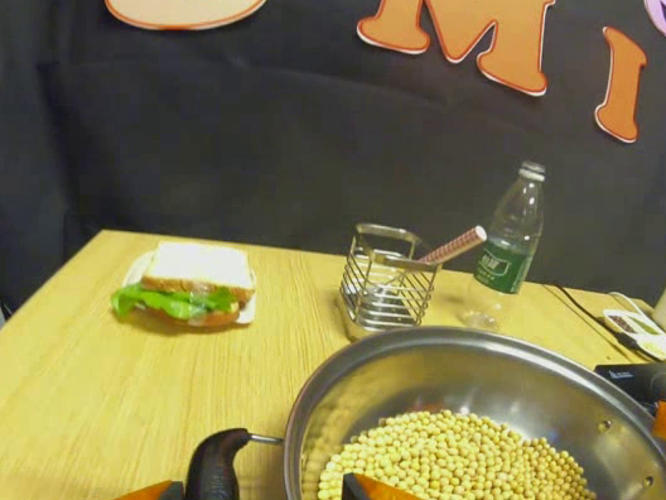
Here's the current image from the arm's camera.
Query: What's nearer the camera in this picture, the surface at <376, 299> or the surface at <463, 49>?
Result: The surface at <376, 299>.
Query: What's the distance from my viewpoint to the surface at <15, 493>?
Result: 128 mm.
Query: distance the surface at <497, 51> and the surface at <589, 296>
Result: 531 mm.
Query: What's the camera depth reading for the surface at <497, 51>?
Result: 590 mm.
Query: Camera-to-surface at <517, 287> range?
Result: 458 mm.
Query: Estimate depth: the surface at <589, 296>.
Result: 675 mm.
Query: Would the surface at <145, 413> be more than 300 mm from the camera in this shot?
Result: No.
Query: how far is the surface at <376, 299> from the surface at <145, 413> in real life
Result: 256 mm.
